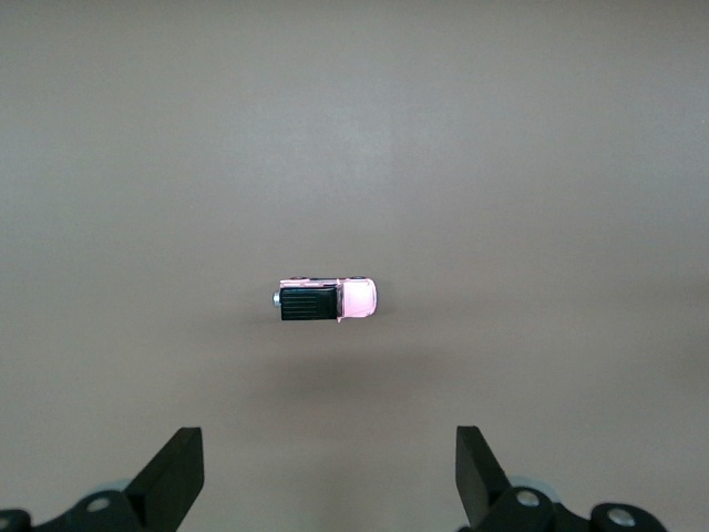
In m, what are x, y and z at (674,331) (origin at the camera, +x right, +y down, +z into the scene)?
(0.449, 0.087, 0.605)

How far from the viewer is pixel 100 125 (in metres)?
0.550

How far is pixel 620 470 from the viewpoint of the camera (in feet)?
2.077

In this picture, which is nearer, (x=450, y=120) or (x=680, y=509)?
(x=450, y=120)

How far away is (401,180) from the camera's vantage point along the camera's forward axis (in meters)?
0.568

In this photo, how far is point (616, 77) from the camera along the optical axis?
55.5 cm

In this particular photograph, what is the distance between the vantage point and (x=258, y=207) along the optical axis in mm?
570

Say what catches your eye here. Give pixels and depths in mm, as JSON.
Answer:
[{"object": "pink jeep toy", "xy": [326, 300], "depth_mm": 538}]

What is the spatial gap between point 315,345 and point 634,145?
507 millimetres

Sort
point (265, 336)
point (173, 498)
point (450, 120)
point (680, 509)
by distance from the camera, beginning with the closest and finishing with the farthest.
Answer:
point (173, 498), point (450, 120), point (265, 336), point (680, 509)

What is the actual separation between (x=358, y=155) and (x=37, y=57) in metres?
0.422

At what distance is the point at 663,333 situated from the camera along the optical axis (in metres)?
0.605

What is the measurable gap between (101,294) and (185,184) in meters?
0.191

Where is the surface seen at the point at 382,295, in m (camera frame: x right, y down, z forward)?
(0.034, 0.034, 0.590)

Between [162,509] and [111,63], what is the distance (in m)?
0.591

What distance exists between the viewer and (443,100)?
55.4 cm

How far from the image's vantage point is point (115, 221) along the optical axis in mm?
568

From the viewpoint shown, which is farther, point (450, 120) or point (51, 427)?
point (51, 427)
